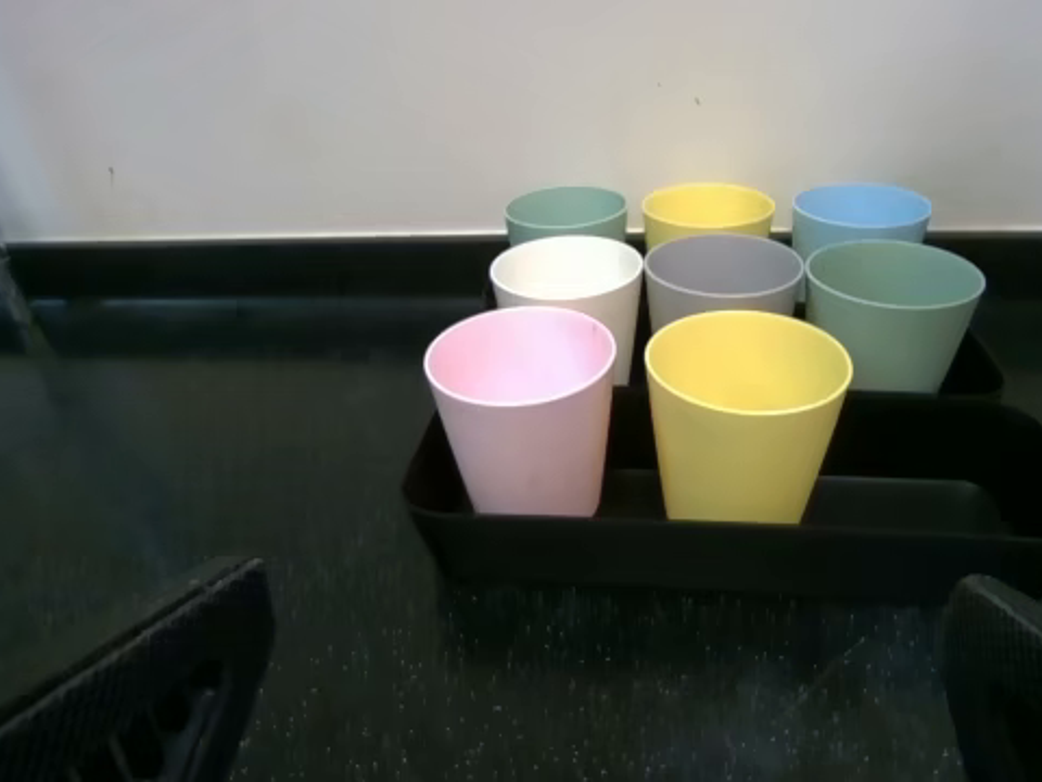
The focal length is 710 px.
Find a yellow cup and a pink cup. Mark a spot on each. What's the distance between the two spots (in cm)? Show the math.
Yellow cup: pixel (747, 413), depth ≈ 22.7 cm
Pink cup: pixel (522, 409), depth ≈ 24.5 cm
Gap in the image plane ≈ 7.4 cm
Depth gap = 24.5 − 22.7 = 1.8 cm
Total distance = √(gap in the image plane² + depth gap²) = √(7.4² + 1.8²) = 7.6 cm
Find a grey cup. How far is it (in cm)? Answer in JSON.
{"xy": [726, 276], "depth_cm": 36.0}
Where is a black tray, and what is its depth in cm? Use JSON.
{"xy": [758, 552], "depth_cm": 25.8}
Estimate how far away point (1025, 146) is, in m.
0.416
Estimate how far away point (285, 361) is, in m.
0.464
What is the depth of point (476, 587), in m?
0.292
